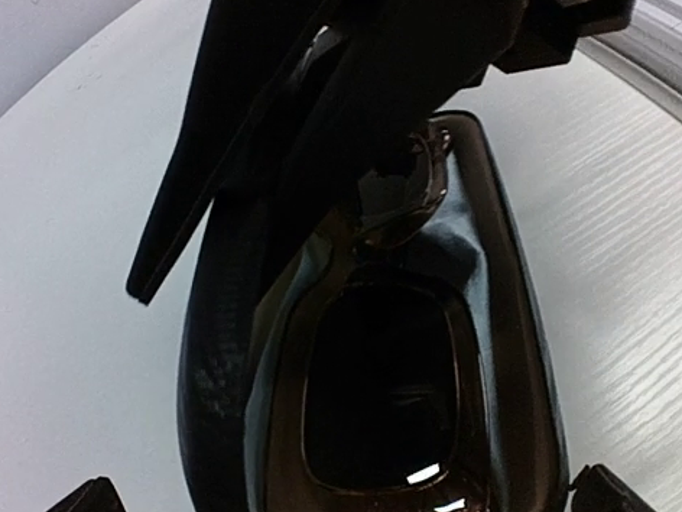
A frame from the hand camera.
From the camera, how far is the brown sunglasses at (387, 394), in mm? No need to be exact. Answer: about 100 millimeters
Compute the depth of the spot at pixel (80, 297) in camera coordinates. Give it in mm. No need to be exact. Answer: about 238 millimeters
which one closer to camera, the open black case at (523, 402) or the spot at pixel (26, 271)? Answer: the open black case at (523, 402)
